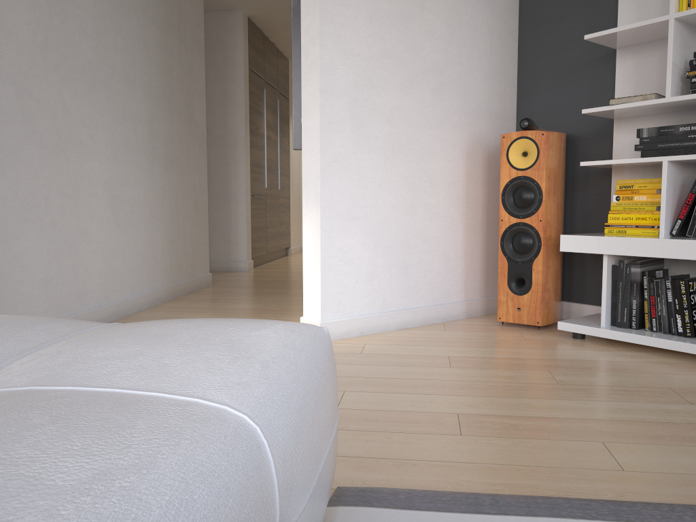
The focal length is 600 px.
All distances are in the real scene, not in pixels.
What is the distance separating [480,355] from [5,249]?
205cm

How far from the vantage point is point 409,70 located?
3.06 metres

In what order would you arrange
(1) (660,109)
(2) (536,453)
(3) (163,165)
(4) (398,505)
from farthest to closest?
(3) (163,165)
(1) (660,109)
(2) (536,453)
(4) (398,505)

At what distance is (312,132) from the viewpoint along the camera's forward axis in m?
2.80

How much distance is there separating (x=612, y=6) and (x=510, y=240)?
1307mm

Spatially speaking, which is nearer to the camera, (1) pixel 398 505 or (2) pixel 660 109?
(1) pixel 398 505

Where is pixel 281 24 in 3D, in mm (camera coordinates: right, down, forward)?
(-679, -2426, 6174)

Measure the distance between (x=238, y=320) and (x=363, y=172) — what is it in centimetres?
196

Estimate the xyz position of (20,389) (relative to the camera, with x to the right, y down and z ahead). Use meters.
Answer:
(-0.38, 0.15, 0.71)

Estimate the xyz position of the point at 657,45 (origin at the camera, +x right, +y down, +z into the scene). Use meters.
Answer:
(1.50, -1.04, 2.91)

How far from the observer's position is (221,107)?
5846 mm

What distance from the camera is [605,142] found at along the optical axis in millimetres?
3172

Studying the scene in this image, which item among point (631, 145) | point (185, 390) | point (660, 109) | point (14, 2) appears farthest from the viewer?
point (631, 145)

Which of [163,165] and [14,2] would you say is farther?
[163,165]

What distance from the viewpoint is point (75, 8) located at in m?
3.01

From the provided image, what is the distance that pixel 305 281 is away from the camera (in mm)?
2917

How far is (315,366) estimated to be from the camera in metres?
0.97

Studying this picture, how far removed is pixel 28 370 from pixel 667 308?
2577 millimetres

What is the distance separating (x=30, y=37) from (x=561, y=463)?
2.71m

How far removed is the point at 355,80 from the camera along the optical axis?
2855 mm

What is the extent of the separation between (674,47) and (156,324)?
2554 mm

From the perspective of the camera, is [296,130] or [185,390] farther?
[296,130]

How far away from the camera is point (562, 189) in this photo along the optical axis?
3.15 metres
